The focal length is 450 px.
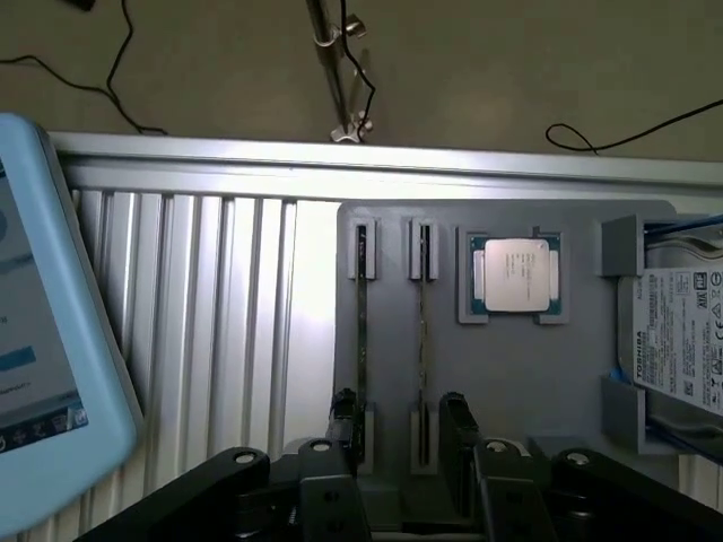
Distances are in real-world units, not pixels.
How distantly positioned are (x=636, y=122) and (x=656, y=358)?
1177mm

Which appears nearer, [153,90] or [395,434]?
[395,434]

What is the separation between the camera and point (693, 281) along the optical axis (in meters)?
0.197

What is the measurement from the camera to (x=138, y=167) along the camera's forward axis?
0.287m

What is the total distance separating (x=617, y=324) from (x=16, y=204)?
0.353 metres

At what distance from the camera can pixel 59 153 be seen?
286mm

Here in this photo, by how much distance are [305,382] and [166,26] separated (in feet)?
4.209

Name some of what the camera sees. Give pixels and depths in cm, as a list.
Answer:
- grey tray (520,383): 26.8 cm
- ram (362,321): 26.7 cm
- square silver processor (515,273): 25.7 cm
- grey drive (678,338): 20.6 cm

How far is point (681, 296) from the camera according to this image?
0.670 ft

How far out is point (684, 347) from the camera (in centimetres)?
20.2

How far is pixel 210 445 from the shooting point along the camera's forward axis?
281mm

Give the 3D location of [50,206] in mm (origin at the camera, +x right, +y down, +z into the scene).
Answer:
(-172, -39, 244)

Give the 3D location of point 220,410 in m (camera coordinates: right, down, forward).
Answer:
(-0.089, 0.086, 0.282)

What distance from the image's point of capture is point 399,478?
0.268 meters

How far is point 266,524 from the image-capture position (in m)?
0.094

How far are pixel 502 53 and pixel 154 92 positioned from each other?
938 millimetres

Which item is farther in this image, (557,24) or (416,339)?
(557,24)

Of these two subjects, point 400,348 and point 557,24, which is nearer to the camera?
point 400,348
